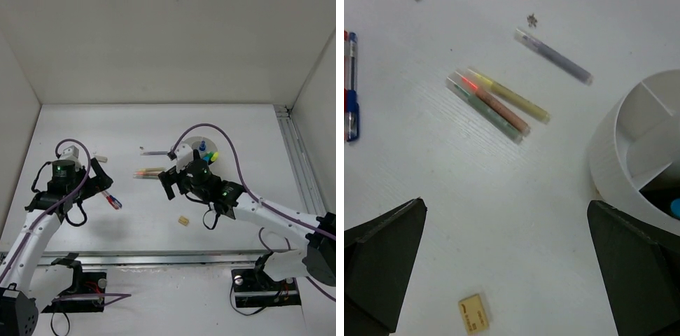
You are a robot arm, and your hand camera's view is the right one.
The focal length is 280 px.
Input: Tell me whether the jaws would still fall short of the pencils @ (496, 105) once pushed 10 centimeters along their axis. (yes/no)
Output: Yes.
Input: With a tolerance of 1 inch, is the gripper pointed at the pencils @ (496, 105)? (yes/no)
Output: No.
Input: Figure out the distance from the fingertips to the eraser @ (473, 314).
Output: 17.9 centimeters.
